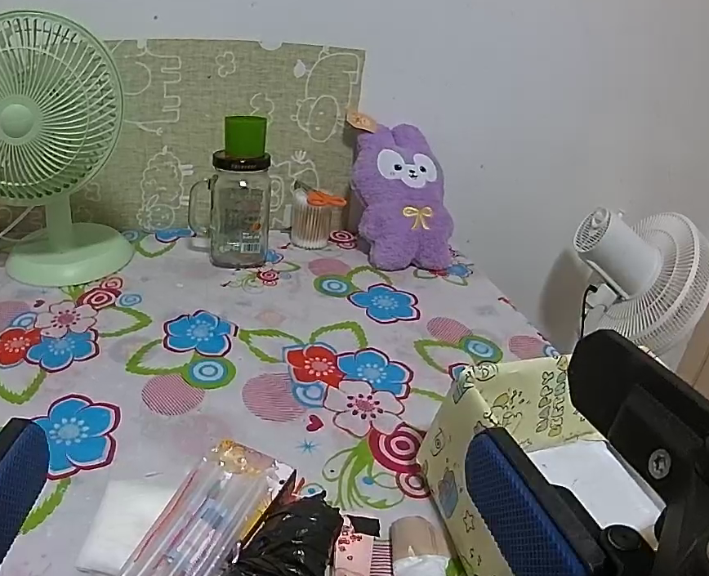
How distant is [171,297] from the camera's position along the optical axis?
1.770ft

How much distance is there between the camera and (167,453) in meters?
0.337

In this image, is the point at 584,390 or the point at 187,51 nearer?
the point at 584,390

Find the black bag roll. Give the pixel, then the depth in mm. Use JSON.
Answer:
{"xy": [273, 565], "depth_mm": 205}

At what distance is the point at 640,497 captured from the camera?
33.7 cm

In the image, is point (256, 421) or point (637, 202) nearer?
point (256, 421)

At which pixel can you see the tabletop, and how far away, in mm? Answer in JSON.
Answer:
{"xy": [249, 346], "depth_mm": 477}

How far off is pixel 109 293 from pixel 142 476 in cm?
28.5

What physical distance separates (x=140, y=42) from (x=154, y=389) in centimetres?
48.4

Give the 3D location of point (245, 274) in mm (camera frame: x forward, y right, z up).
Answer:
(615, -135, 16)

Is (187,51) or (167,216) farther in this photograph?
(167,216)

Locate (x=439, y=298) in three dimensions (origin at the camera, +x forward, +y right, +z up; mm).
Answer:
(624, 106, -13)

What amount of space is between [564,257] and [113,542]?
949mm

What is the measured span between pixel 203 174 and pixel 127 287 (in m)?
0.235

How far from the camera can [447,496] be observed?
12.09 inches

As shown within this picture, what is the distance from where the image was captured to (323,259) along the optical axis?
2.246ft

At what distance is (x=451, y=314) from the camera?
590 mm

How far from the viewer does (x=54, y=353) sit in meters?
0.413

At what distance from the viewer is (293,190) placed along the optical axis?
0.748 meters
